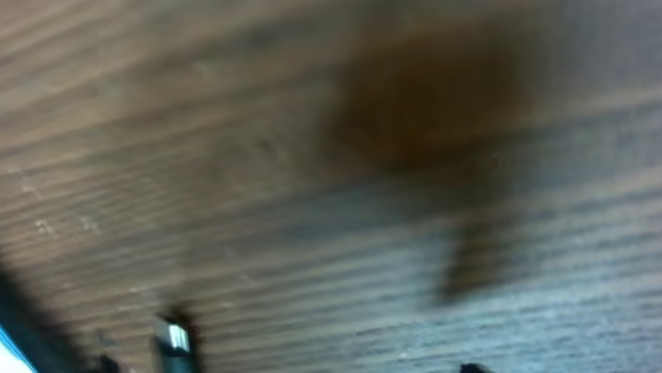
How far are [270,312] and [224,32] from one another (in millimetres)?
64

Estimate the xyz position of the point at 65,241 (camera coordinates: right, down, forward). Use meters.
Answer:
(-0.066, 0.014, 0.125)

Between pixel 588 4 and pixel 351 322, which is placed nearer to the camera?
pixel 588 4

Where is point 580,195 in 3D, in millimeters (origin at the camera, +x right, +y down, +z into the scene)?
(48, 2, 103)

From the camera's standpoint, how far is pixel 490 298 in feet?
0.369

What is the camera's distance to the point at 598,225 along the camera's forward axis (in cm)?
10.4

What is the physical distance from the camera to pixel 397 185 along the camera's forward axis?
107mm

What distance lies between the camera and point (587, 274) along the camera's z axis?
10.8 cm

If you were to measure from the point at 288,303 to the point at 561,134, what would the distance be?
0.222 ft

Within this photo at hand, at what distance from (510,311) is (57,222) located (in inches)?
4.22

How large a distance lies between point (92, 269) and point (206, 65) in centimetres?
6.0

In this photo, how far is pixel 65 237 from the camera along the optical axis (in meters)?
0.124

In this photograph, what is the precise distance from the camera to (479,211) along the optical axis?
0.107 meters

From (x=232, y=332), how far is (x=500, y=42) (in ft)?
0.287

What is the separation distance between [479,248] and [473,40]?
0.041 metres

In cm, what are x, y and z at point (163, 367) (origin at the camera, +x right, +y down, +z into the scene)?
(-4.3, 4.6, 13.0)

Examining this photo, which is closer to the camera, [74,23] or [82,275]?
[74,23]

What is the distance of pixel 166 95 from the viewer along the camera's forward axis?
10.9cm

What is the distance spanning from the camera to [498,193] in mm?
105

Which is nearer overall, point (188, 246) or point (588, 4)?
point (588, 4)

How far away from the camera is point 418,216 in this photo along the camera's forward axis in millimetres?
109
